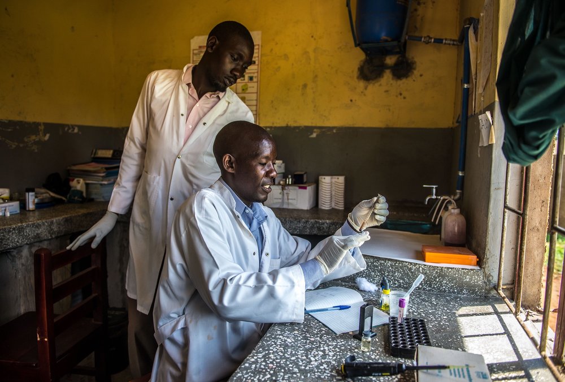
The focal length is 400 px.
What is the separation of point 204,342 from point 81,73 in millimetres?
2521

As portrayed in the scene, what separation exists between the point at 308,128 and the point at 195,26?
3.74 feet

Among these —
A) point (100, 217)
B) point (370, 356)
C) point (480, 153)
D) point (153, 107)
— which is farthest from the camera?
point (100, 217)

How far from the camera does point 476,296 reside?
150 cm

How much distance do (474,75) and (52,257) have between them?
6.39ft

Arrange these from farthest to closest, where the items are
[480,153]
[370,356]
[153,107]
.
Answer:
[153,107] > [480,153] > [370,356]

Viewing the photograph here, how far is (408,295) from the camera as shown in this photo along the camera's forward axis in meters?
1.30

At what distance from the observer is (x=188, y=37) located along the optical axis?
118 inches

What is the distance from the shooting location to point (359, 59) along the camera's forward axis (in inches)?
104

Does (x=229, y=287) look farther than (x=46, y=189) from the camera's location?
No

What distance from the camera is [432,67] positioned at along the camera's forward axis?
2506 millimetres

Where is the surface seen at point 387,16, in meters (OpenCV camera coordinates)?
(0.57, -0.95, 2.21)

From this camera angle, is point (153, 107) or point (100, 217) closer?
point (153, 107)

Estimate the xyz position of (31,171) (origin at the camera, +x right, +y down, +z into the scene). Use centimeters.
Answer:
(-167, -13, 269)

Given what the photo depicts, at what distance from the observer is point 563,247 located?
4.05m

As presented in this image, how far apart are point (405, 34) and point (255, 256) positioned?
1612 millimetres

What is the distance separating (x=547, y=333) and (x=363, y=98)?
1886 millimetres

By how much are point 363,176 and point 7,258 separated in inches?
86.6

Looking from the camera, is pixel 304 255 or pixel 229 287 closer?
pixel 229 287

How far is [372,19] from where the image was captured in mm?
2232

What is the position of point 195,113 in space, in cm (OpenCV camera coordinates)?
(-42, -37, 195)

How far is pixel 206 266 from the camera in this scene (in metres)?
1.18

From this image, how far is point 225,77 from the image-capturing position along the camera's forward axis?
1.86 metres
